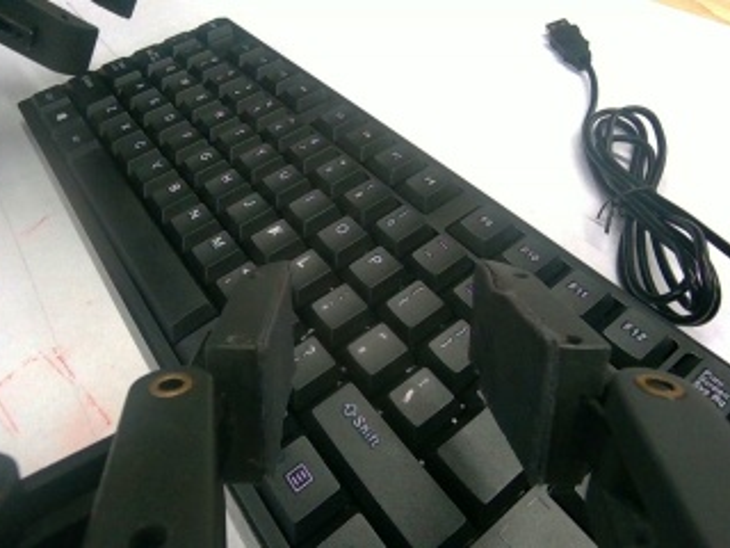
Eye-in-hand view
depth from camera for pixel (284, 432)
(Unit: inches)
It's 5.2 inches away.

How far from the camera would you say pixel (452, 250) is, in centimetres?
The depth is 16.6 centimetres.

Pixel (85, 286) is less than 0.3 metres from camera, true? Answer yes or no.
yes

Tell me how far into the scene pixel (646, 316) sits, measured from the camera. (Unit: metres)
Depth: 0.148 metres.

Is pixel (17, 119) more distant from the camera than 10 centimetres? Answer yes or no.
yes

